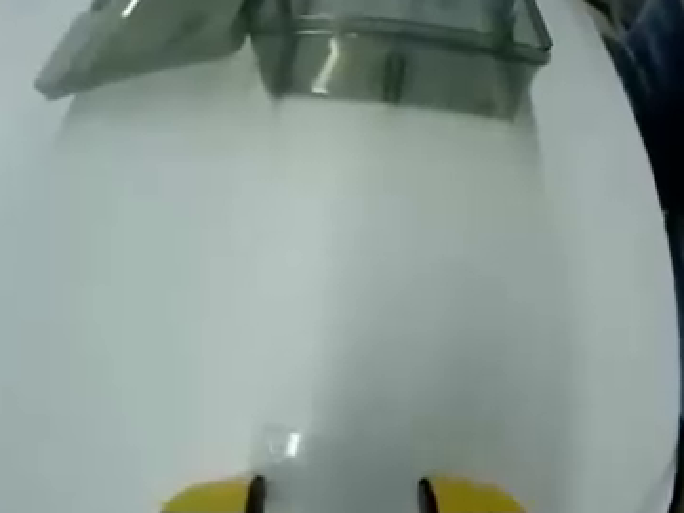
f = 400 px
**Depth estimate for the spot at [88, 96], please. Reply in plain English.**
It's roughly 18.4 cm from the lens.

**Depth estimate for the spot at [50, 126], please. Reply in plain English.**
It's roughly 17.8 cm from the lens.

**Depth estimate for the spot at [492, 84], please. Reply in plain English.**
It's roughly 14.8 cm from the lens.

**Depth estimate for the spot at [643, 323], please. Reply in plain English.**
It's roughly 13.6 cm from the lens.

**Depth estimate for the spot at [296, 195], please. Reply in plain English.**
It's roughly 15.6 cm from the lens.

